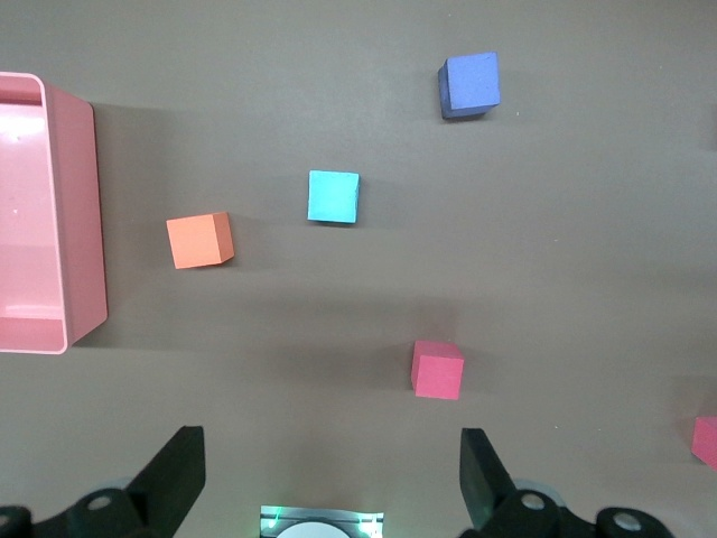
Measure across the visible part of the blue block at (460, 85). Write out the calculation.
Actual size ~ 7.2 cm
Edge pixels: (439, 88), (499, 82)
Size in the image = sqrt((499 - 439)**2 + (88 - 82)**2) = 60 px
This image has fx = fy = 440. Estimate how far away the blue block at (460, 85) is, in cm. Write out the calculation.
Distance = focal length * actual size / size in the image = 440 * 7.2 / 60 = 52.8 cm
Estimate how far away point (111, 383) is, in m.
0.642
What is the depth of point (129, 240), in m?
0.601
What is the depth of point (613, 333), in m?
0.629
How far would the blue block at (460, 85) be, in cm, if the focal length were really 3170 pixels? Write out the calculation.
Distance = focal length * actual size / size in the image = 3170 * 7.2 / 60 = 380.4 cm
